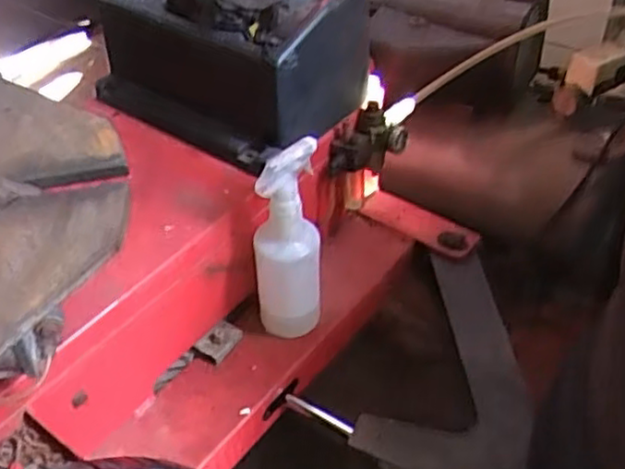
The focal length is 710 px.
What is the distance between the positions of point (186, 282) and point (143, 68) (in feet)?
1.28

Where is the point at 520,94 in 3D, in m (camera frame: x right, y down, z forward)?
(0.412, -0.278, 1.432)

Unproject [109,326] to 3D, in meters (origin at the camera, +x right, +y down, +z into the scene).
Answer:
(-0.236, 0.107, 0.822)

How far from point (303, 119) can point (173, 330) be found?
1.147ft

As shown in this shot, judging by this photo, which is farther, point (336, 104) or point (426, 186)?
point (426, 186)

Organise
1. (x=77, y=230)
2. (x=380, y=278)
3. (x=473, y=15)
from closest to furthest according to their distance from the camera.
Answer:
(x=77, y=230) → (x=380, y=278) → (x=473, y=15)

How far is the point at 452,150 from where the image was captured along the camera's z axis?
1471 mm

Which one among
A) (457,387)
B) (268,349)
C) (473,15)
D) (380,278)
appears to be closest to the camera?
(268,349)

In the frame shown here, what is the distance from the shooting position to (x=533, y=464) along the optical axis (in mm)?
1154

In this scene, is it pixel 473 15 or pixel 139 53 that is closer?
pixel 139 53

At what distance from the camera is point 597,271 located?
58.00 inches

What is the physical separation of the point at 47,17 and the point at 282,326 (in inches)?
64.72

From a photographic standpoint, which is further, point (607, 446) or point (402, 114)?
point (402, 114)

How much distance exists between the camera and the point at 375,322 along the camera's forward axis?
1.40 m

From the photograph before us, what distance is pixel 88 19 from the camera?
2.30 meters

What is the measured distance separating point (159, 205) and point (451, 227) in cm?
51.9

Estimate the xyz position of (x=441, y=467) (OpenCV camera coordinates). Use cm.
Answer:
(16.0, 28.8, 88.9)

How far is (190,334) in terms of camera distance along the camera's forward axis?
0.95m

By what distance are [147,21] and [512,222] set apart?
875mm

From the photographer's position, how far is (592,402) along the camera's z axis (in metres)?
1.07

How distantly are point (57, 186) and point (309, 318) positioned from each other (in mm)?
439

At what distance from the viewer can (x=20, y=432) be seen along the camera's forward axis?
2.427 ft

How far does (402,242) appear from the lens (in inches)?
46.75
